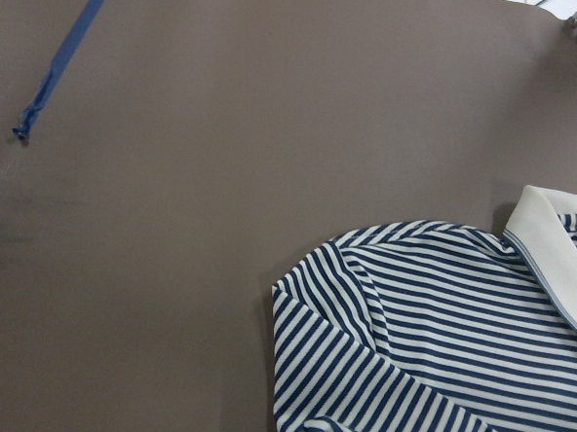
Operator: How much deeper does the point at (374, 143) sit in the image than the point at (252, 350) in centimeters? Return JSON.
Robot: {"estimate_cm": 7.3}
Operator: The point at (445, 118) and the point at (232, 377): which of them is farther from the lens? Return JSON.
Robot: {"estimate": "point at (445, 118)"}
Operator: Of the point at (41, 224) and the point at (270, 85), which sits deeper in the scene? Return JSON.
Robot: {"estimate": "point at (270, 85)"}
